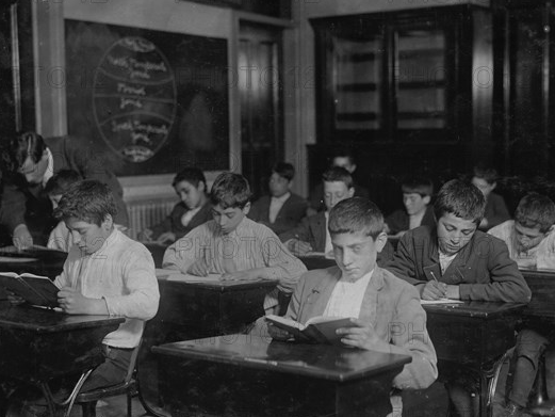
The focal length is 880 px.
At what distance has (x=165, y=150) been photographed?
7257mm

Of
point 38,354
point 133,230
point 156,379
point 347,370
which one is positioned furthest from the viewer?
point 133,230

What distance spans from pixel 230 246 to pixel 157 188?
9.88 feet

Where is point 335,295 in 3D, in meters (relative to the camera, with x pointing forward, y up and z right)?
(2.68, -0.27, 0.17)

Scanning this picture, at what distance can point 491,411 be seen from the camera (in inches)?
126

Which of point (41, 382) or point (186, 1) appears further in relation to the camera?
point (186, 1)

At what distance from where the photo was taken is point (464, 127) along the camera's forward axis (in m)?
7.40

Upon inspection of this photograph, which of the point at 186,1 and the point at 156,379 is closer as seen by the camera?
the point at 156,379

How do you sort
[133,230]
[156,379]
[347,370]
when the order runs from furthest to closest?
[133,230]
[156,379]
[347,370]

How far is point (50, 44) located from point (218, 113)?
6.53 feet

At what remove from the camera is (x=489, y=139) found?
7329mm

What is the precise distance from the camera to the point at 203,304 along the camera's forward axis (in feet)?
12.4

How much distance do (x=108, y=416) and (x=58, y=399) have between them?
109 cm

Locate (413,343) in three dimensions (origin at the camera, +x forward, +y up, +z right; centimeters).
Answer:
(244, -37, 38)

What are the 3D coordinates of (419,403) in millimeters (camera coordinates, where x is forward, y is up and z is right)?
(3656, -807, 587)

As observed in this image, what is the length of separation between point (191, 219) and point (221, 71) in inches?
79.8

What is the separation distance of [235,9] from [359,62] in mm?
1215

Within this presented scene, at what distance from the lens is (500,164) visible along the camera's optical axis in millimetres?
7217

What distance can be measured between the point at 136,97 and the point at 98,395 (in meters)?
4.19

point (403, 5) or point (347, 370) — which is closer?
point (347, 370)

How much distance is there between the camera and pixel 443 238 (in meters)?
3.46

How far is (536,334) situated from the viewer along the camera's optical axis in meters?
3.95

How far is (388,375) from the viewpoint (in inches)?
87.5
